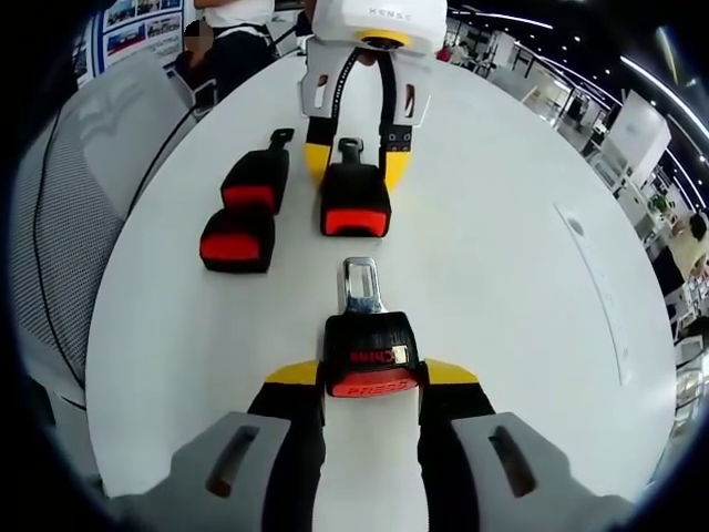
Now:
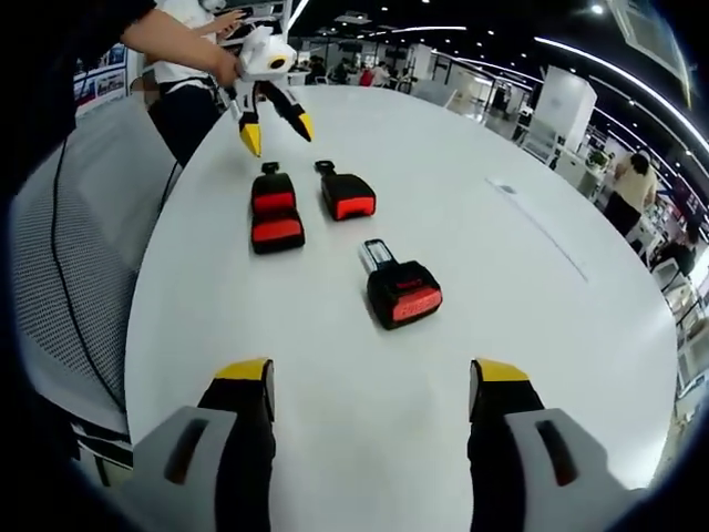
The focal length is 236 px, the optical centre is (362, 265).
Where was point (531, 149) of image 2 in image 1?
[599, 171]
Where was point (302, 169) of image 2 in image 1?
hidden
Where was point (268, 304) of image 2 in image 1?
[200, 344]
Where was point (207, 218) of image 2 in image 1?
[186, 198]
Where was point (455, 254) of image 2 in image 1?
[480, 331]
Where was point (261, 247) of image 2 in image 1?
[212, 263]
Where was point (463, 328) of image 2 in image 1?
hidden
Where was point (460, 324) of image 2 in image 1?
hidden
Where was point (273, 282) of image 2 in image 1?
[213, 315]
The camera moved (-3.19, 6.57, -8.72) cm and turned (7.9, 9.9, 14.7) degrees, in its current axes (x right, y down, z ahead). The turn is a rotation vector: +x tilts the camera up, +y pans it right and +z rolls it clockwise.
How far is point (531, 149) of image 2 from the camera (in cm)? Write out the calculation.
Match in image 1: (599, 171)
Lens distortion: too large to triangulate
Depth ~ 235.1 cm
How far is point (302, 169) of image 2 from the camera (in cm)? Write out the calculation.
Match in image 1: hidden, so can't triangulate
Depth ~ 36.0 cm
